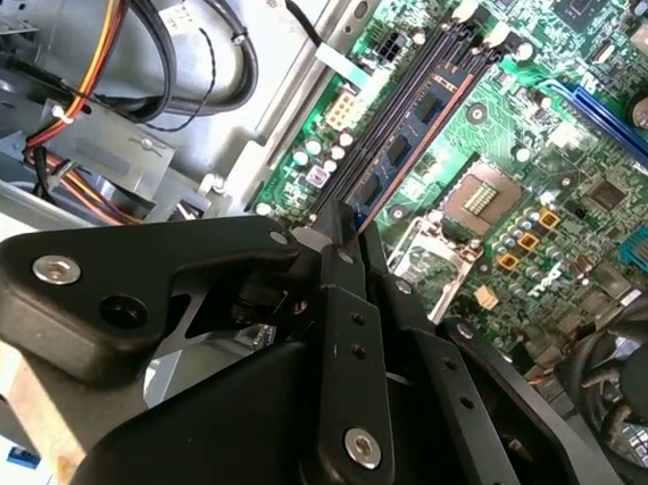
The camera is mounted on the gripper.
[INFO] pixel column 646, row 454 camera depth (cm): 23.3
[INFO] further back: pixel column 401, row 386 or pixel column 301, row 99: pixel column 301, row 99
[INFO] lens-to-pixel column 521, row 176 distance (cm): 27.4
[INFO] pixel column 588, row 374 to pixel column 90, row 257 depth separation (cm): 18.8
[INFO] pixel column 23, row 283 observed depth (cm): 6.4
